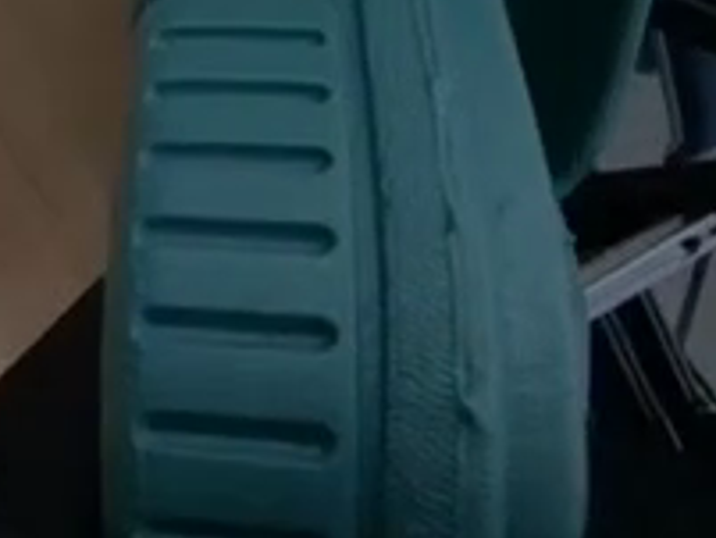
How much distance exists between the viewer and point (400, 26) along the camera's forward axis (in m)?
0.074

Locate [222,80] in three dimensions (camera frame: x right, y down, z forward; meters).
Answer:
(-0.008, -0.012, 0.071)

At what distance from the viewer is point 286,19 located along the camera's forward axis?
0.241 ft

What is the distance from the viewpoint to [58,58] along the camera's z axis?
9.49 inches

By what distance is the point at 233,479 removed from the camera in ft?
0.211

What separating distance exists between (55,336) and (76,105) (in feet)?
0.538

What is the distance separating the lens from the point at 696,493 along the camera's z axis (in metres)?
0.073

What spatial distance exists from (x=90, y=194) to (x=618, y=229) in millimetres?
505

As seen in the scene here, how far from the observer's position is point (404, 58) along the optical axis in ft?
0.240

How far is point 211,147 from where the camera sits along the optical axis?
6.9cm

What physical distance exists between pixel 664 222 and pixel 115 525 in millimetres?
654

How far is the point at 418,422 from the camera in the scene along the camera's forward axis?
66mm

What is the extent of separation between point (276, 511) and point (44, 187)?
0.600ft

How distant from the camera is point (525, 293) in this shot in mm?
70

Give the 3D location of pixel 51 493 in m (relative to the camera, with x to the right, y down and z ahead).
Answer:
(-0.018, 0.013, 0.066)

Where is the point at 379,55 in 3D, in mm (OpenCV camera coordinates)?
(1, -13, 73)

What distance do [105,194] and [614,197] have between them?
0.497m
